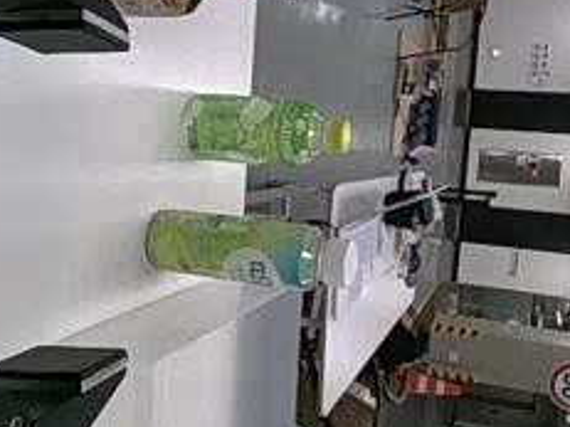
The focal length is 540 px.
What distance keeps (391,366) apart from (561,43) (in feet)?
23.466

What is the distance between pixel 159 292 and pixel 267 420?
0.235 meters

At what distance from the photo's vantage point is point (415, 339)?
2200 mm

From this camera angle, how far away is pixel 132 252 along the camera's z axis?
0.467 m

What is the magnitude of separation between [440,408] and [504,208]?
3.860 m

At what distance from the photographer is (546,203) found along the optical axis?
783.0 centimetres

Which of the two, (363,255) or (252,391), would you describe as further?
(363,255)

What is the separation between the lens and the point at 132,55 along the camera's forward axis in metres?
0.441

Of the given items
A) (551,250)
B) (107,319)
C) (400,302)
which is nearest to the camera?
(107,319)

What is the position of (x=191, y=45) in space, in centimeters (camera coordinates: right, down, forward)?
(-8.5, -15.6, 51.0)

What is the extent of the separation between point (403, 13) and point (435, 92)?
1109 mm

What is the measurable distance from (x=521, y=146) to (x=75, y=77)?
853.2 cm

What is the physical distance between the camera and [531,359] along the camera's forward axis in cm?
713.6

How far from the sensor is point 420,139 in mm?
5209

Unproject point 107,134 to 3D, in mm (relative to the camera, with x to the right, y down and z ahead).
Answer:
(-132, -60, 428)

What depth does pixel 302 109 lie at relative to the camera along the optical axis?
0.476 metres

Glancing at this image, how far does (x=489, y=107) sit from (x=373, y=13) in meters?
4.937

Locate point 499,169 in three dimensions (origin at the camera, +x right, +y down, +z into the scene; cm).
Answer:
(342.0, -71.0, 811.0)

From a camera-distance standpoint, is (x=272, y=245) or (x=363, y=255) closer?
(x=272, y=245)

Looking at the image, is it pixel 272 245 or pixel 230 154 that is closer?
pixel 272 245

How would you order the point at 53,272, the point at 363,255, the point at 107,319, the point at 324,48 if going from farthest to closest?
1. the point at 324,48
2. the point at 363,255
3. the point at 107,319
4. the point at 53,272

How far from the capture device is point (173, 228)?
469 mm

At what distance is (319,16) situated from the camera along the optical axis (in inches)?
117.02
